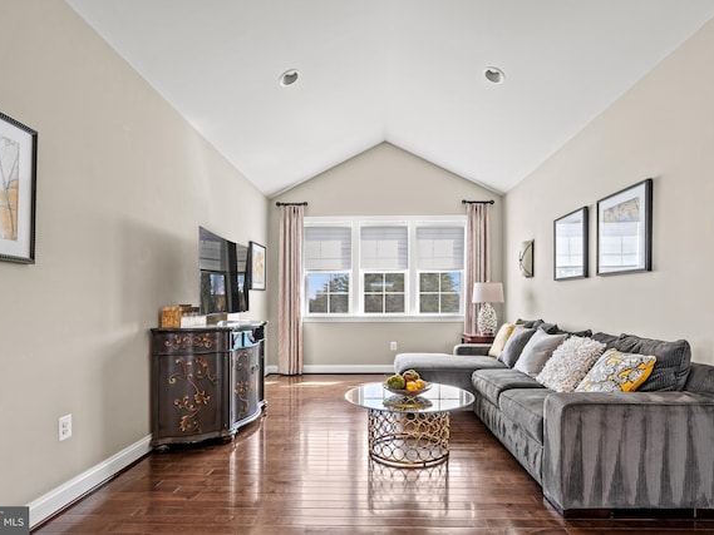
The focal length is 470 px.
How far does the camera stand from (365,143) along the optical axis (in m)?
6.59

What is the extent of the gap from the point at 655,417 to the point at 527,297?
11.2 feet

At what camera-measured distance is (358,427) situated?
13.3ft

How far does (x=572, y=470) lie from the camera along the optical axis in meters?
2.48

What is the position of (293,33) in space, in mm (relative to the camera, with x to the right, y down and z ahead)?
(-474, -1734, 3490)

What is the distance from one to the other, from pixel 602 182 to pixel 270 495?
134 inches

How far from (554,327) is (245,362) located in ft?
9.54

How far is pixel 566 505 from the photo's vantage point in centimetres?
248

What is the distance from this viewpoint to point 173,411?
137 inches

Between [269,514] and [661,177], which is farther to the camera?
[661,177]

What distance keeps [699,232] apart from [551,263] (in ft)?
7.43

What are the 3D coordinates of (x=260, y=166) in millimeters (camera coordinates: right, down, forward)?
(-1173, -1233, 5715)

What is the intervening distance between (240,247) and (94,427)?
88.0 inches

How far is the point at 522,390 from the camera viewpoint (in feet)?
11.9

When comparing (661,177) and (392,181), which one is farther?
(392,181)

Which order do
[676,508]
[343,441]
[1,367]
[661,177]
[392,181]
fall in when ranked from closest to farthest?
[1,367]
[676,508]
[661,177]
[343,441]
[392,181]

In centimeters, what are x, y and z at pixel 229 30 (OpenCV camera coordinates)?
(-87, -161, 320)

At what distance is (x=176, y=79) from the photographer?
11.5ft

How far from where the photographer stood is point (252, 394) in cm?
415

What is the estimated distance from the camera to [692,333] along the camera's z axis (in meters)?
2.82

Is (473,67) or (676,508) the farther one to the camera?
(473,67)

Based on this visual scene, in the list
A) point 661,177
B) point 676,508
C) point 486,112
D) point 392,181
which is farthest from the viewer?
point 392,181

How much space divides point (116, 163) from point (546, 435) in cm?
311
